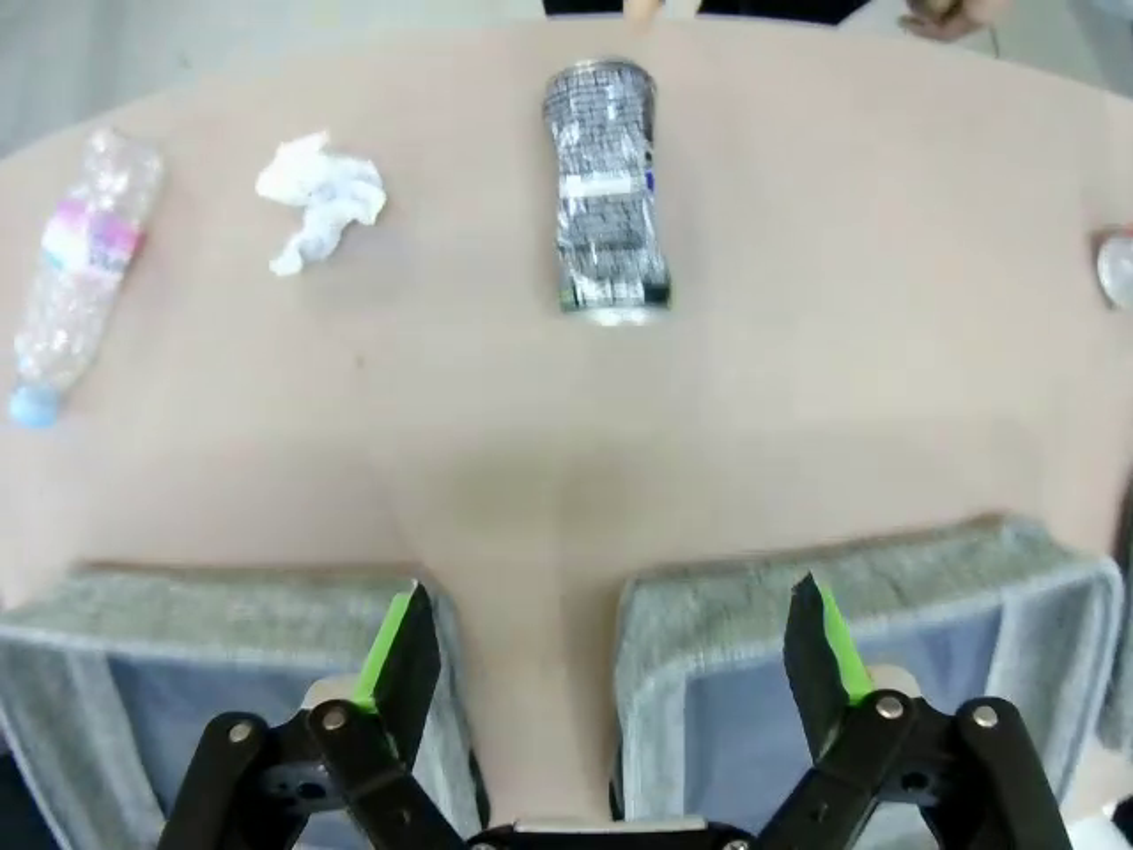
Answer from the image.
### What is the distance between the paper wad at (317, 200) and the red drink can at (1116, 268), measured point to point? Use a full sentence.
The segment joining the paper wad and the red drink can at (1116, 268) has a length of 0.472 m.

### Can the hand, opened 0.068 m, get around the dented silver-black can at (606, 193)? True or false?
true

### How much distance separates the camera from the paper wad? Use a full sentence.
The estimated depth of the paper wad from the camera is 0.262 m.

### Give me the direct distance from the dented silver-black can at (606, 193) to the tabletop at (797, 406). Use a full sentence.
The straight-line distance between the dented silver-black can at (606, 193) and the tabletop is 0.144 m.

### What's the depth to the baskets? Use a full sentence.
The z-distance from the camera to the baskets is 0.273 m.

